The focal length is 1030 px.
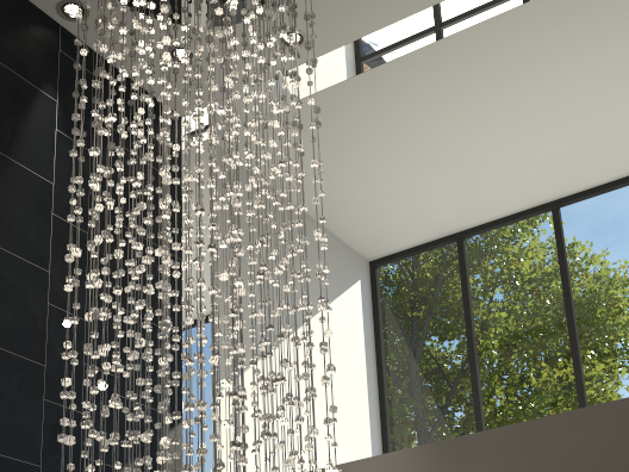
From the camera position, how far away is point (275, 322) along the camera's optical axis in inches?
302

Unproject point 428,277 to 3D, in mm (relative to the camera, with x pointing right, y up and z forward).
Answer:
(993, -361, 8985)

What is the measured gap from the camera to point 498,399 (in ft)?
26.6

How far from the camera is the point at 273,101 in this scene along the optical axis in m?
5.17

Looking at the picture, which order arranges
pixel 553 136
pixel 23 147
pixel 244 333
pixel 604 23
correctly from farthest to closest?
pixel 553 136 → pixel 244 333 → pixel 604 23 → pixel 23 147

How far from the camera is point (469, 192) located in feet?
27.6

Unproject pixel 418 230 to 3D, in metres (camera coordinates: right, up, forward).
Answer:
(0.90, 0.04, 8.92)

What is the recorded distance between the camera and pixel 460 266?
881 centimetres

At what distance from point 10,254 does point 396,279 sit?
4.27 metres

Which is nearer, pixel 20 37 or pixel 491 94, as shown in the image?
pixel 20 37

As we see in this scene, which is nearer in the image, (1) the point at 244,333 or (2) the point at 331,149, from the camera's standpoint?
(1) the point at 244,333

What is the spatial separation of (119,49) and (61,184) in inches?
44.5

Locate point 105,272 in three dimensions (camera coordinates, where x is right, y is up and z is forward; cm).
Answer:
(-94, -17, 472)

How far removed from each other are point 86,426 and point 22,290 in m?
1.54

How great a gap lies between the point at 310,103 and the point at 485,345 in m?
3.73

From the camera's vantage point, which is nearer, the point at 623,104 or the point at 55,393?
the point at 55,393

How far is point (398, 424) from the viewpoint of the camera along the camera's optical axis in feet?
28.0

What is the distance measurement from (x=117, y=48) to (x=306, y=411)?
318cm

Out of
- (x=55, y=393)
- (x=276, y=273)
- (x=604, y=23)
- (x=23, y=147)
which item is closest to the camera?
(x=276, y=273)

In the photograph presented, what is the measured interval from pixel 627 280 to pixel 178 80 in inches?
145

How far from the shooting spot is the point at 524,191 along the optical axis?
8.43 metres

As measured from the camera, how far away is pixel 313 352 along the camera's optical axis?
801cm

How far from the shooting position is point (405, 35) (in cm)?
678
